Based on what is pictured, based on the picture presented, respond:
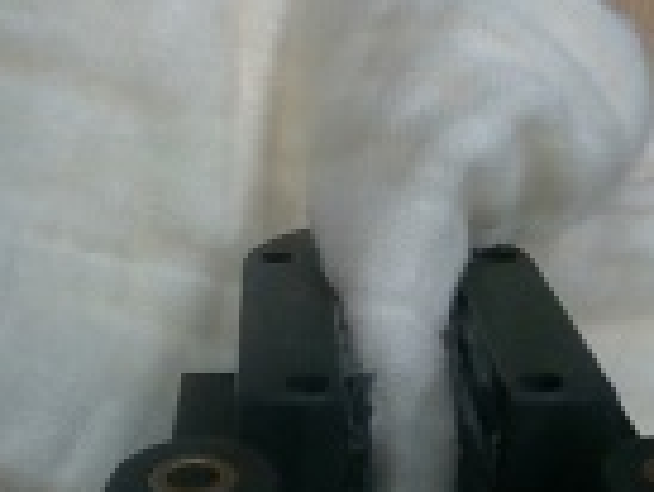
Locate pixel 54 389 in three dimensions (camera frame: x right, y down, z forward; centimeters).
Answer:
(-2.5, 1.3, 9.2)

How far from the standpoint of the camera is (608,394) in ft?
0.259

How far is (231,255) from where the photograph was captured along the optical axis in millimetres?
102

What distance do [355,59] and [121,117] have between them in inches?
0.95

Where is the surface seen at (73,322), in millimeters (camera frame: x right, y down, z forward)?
(-23, 7, 95)

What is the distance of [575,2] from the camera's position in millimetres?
110

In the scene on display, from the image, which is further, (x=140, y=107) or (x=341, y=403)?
(x=140, y=107)

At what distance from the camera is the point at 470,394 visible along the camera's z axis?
87mm

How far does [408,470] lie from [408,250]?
0.067ft

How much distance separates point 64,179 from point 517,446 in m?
0.050

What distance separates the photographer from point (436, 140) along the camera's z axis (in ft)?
0.325

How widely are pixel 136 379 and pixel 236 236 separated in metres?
0.018

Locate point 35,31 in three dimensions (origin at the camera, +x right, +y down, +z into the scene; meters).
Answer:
(-0.029, -0.021, 0.103)

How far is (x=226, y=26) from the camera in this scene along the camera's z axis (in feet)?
0.359

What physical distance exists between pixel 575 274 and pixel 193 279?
39 millimetres

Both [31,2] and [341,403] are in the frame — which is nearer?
[341,403]

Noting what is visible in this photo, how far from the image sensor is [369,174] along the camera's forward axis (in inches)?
3.94

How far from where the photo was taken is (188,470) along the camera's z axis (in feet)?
0.245

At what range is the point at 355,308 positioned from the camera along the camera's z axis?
9.5 centimetres

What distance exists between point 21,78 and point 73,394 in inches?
1.27
